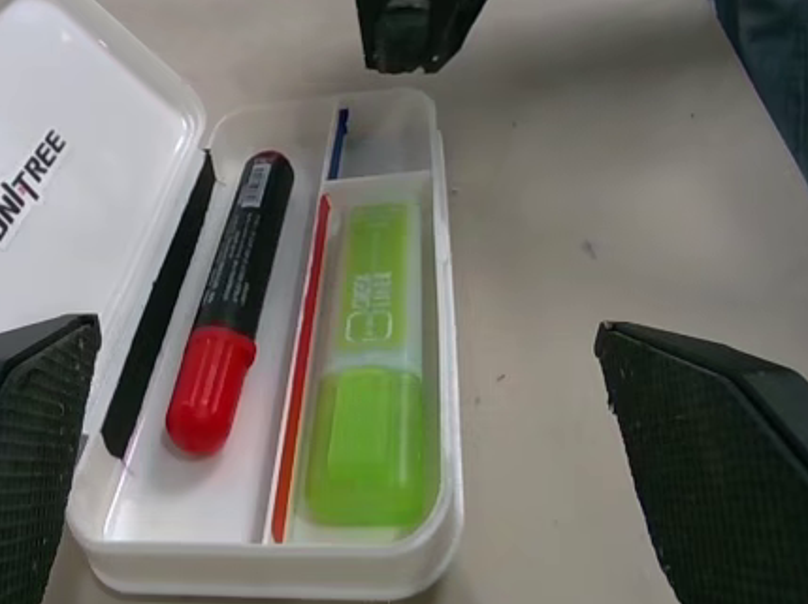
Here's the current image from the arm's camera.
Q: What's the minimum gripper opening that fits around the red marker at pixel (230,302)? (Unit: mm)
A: ~17 mm
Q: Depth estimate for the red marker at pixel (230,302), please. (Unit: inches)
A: ~8.4 in
